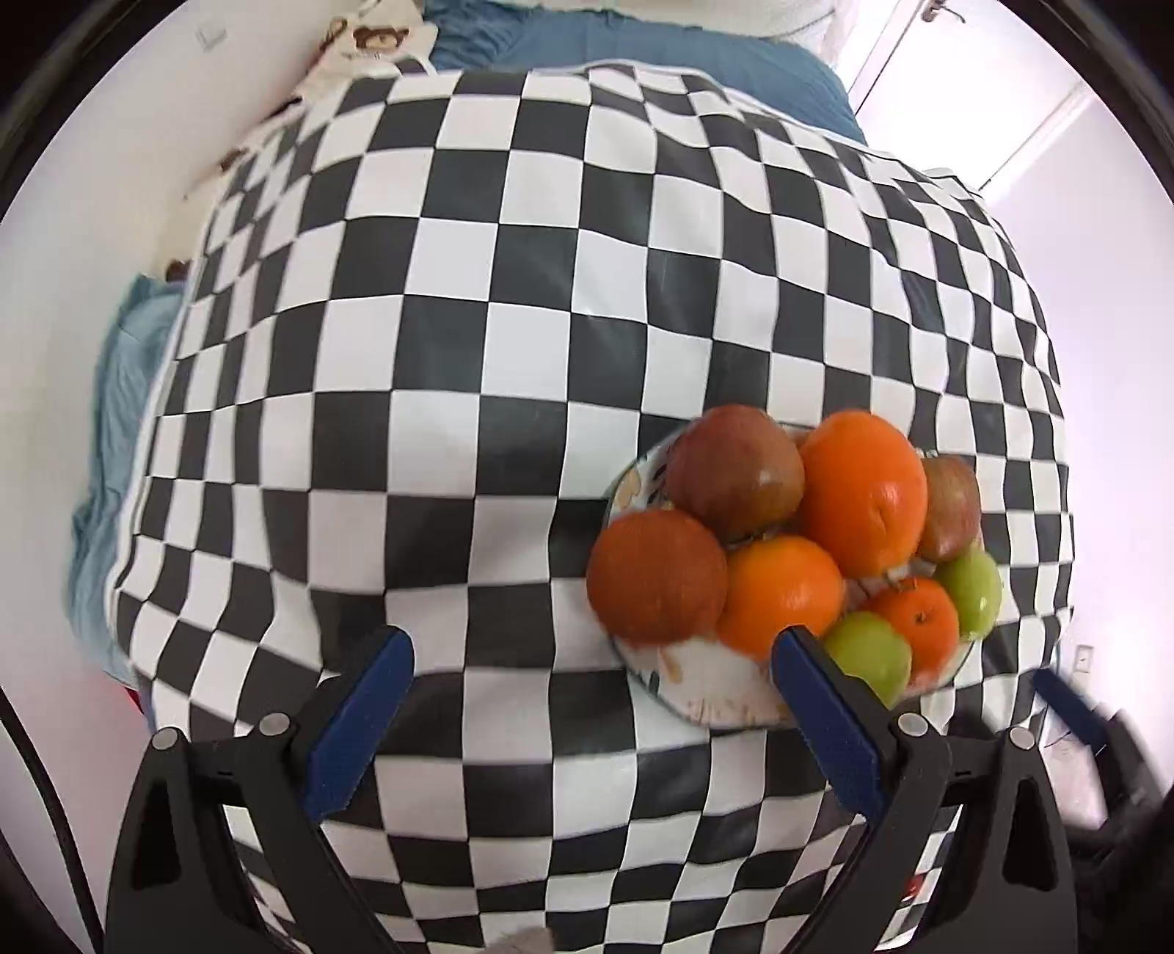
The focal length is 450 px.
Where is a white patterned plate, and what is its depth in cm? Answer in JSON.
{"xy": [715, 690], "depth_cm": 19.8}
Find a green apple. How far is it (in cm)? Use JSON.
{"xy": [869, 657], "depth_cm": 15.7}
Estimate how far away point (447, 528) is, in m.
0.19
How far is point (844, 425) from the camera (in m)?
0.18
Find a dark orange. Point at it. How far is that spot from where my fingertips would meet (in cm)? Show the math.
Where the fingertips would meet: pixel (588, 614), depth: about 13.1 cm
Dark orange: pixel (656, 577), depth: about 16.0 cm
Forward = object depth - fingertip depth = 16.0 - 13.1 = 2.9 cm
Right of the fingertips: about 2.4 cm
Down from the fingertips: about -0.6 cm
Straight-line distance = sqrt(forward^2 + right^2 + down^2) = sqrt(2.9^2 + 2.4^2 + (-0.6)^2) = 3.8 cm
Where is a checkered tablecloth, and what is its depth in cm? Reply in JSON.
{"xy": [469, 309], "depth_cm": 18.3}
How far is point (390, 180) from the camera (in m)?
0.17
